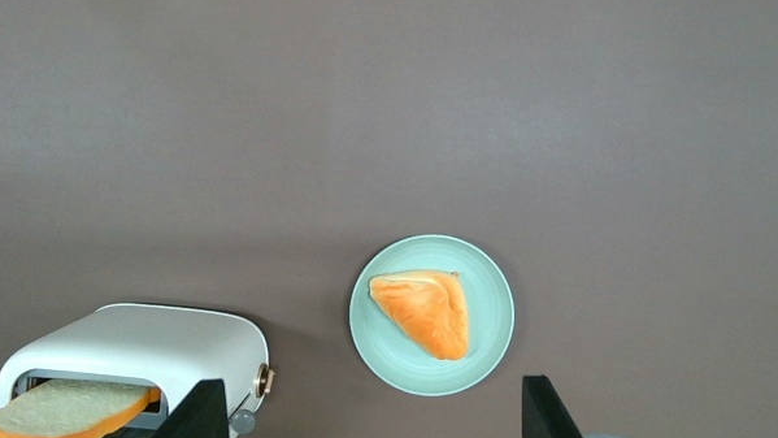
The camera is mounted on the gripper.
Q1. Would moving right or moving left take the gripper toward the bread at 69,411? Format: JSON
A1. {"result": "left"}

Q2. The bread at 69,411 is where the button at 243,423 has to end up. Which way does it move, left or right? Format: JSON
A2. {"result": "left"}

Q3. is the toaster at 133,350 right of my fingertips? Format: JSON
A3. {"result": false}

